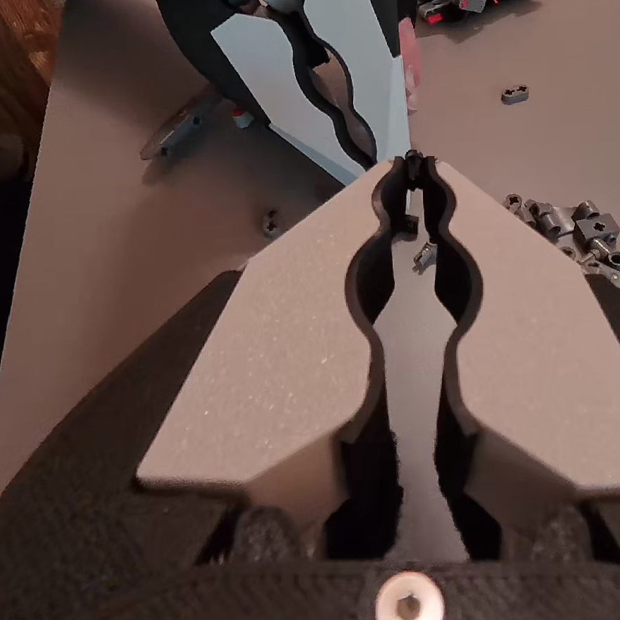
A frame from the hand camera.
How far away from the viewer does the point at (185, 216) sit? Measure in cm.
Answer:
approx. 27.4 centimetres
How far away from the viewer does the point at (234, 454) sit? Measure in cm.
Answer:
approx. 7.3 centimetres
How far away from the viewer does the point at (102, 195) sit? Measure in cm.
Answer:
approx. 29.0 centimetres
How far away from the viewer does the point at (296, 310) sit? Measure in cm.
Answer:
approx. 8.9 centimetres
How far away from the viewer does the point at (323, 388) sit? Measure in cm.
Answer:
approx. 7.8 centimetres
How far away from the viewer does the point at (366, 49) sit? Measure in cm.
Answer:
approx. 20.3 centimetres
